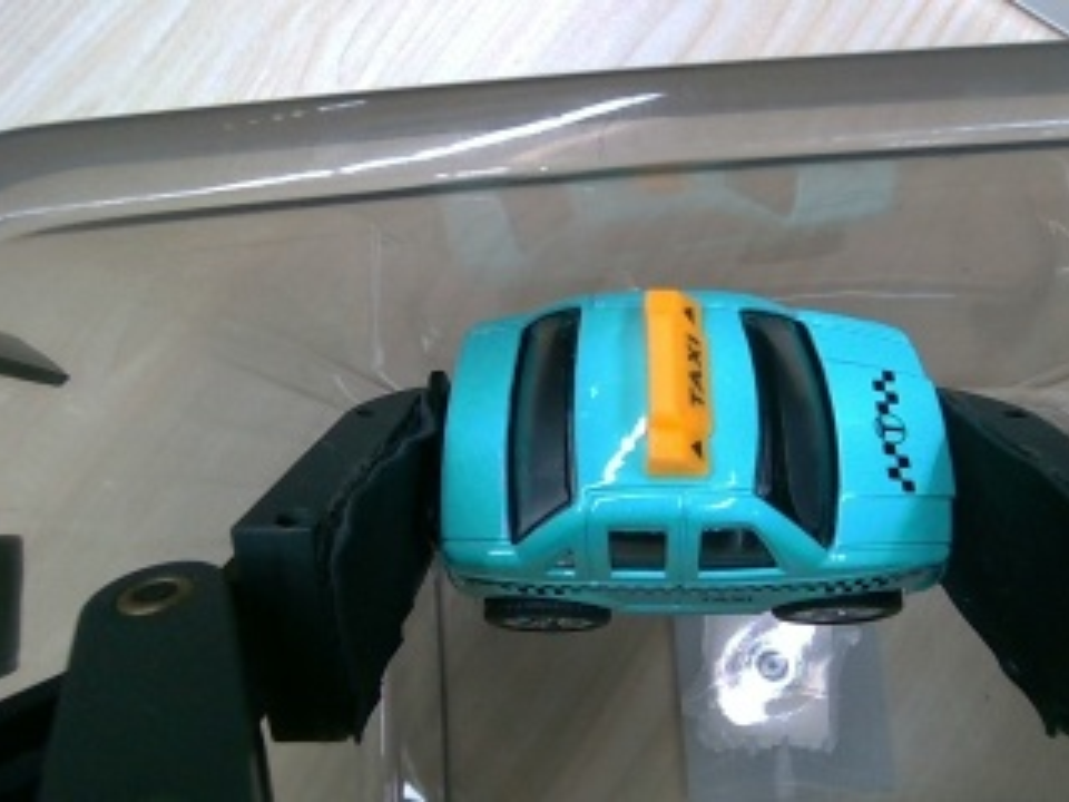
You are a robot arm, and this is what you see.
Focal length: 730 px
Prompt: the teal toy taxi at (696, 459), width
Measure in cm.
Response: ~3.6 centimetres

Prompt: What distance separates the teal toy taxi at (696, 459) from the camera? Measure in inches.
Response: ~3.0 inches

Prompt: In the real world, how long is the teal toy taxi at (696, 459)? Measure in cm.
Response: ~5.8 centimetres

